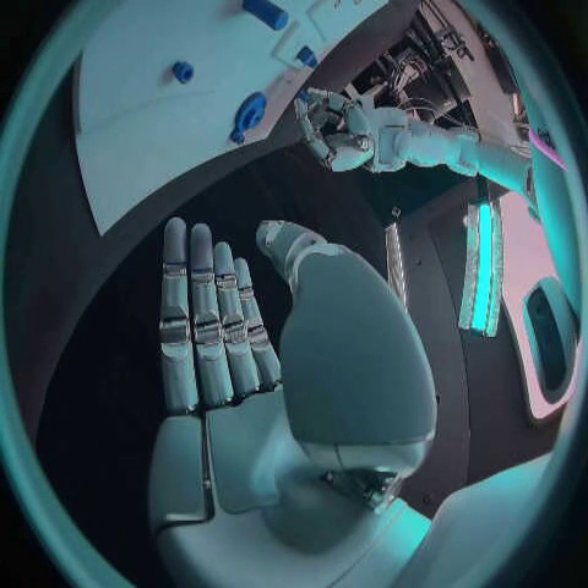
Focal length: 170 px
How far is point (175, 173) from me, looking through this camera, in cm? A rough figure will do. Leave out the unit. 18
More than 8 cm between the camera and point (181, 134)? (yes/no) Yes.
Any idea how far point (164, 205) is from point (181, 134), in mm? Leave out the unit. 126
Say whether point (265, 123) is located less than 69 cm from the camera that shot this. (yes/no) Yes.
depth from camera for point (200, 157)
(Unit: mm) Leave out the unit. 199
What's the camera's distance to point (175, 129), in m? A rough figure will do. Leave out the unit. 0.12
